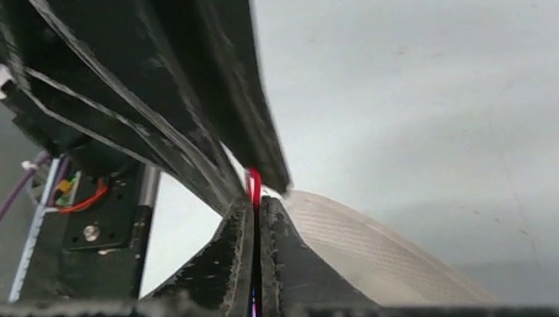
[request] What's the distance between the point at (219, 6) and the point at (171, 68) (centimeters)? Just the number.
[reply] 1.9
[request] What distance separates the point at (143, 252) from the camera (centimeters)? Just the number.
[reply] 47.1
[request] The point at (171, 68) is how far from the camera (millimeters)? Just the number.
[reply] 131
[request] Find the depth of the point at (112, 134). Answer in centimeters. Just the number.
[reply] 16.7
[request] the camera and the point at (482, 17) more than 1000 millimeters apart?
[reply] nope
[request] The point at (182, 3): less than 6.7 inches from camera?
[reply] yep
